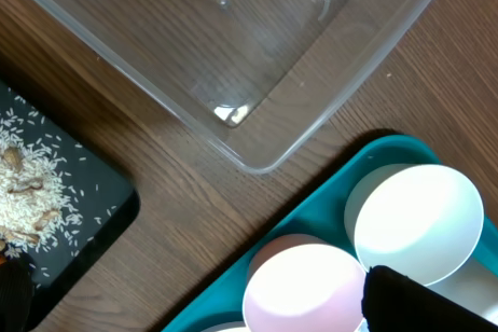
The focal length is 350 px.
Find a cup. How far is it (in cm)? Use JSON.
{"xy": [414, 215], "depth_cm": 34.5}
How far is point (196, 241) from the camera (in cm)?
35.2
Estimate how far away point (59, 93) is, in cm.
30.7
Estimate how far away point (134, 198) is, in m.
0.329
